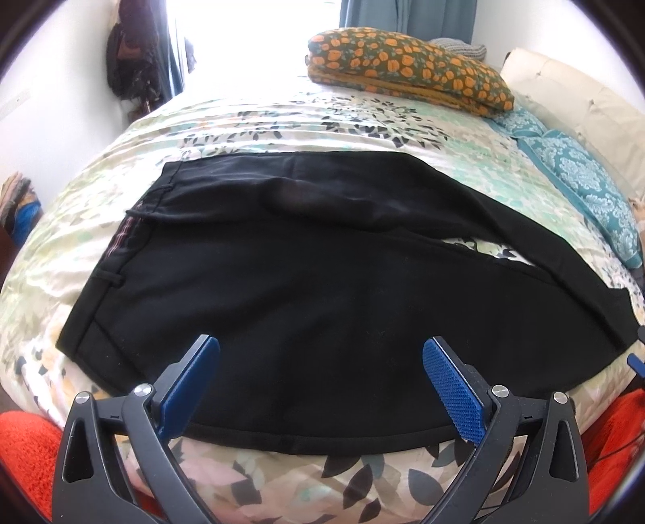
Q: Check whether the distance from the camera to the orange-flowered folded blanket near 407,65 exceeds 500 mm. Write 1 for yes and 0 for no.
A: 1
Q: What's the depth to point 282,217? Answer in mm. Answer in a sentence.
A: The depth is 246 mm.
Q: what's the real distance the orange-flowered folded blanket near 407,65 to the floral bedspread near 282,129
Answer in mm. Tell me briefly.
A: approx 686 mm
